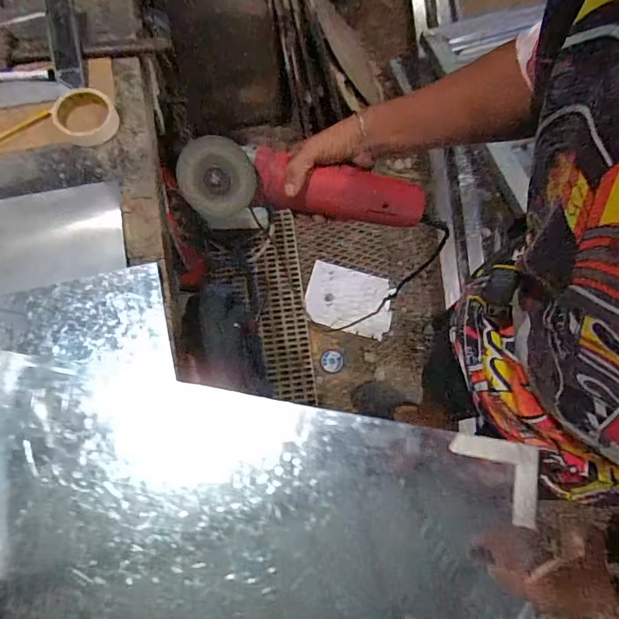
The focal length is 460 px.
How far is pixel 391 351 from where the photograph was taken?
1485mm

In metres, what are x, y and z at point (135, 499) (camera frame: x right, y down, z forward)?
(-0.213, 0.232, 0.562)

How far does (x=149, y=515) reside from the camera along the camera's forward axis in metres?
0.555

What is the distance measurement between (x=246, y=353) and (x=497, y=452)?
0.965 meters

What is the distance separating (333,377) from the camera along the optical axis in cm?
146.7

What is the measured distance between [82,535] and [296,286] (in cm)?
104.2

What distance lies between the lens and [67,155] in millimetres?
716

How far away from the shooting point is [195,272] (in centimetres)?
141.5

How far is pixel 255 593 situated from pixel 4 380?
1.365ft

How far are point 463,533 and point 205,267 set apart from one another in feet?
3.577

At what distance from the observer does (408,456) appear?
577mm

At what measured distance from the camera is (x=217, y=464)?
573mm

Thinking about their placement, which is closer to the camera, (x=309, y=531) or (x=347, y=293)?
(x=309, y=531)

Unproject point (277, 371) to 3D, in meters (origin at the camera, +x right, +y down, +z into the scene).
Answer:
(-0.100, 0.196, 1.441)

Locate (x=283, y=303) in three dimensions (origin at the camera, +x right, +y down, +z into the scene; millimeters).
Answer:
(-86, -21, 1493)

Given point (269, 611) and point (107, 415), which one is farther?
point (107, 415)

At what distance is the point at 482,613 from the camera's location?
1.718ft

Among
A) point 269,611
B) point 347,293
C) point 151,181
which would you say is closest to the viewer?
point 269,611

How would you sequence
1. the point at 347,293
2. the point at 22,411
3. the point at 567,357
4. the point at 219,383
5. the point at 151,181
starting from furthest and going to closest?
the point at 347,293 > the point at 219,383 > the point at 151,181 > the point at 22,411 > the point at 567,357

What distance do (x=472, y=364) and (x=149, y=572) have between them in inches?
19.84

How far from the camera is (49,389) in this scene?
0.599 metres

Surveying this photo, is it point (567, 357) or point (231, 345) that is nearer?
point (567, 357)

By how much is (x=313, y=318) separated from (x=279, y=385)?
0.796 feet
